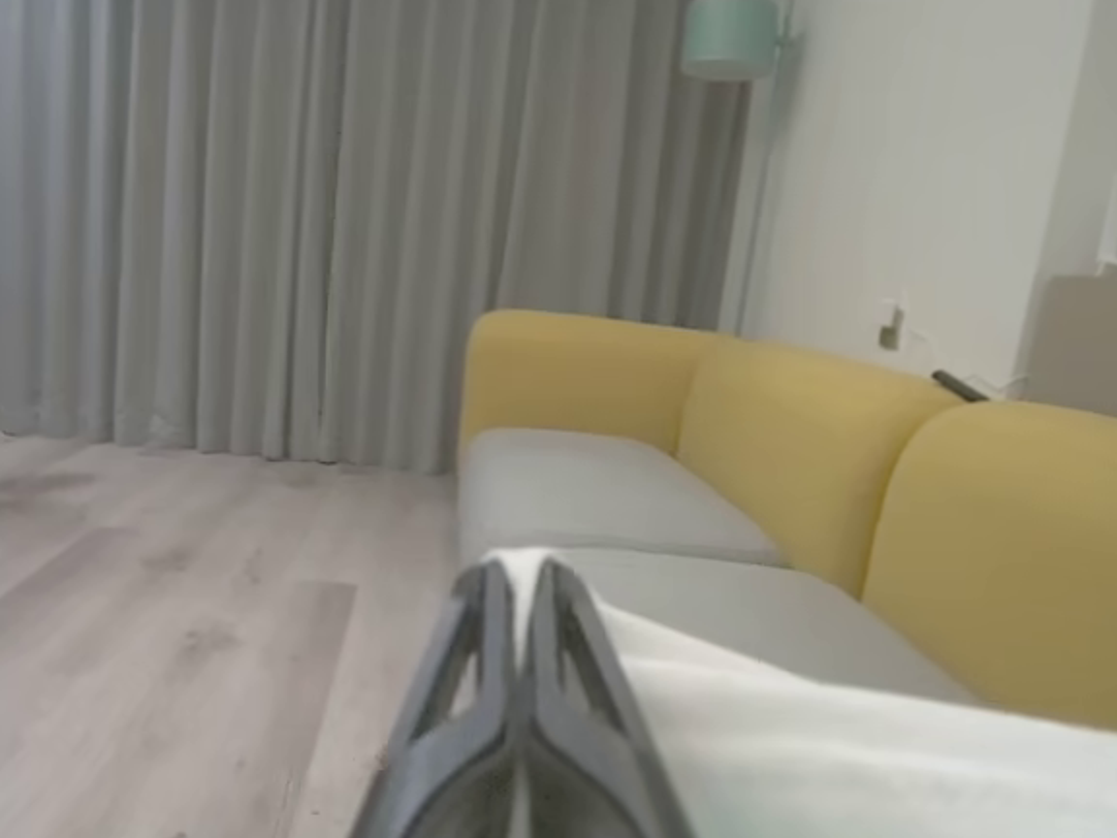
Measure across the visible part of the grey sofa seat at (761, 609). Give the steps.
True size ~ 55.9 cm
Edges: (590, 548), (956, 679)
Apparent size = sqrt((956 - 590)**2 + (679 - 548)**2) = 389 px
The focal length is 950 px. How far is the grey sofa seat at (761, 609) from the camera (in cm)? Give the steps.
Depth = focal length * true size / apparent size = 950 * 55.9 / 389 = 136.5 cm
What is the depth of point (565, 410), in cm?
284.5
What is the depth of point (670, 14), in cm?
333.0
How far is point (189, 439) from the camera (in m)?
3.529
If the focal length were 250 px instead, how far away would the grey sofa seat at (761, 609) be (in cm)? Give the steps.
Depth = focal length * true size / apparent size = 250 * 55.9 / 389 = 35.9 cm
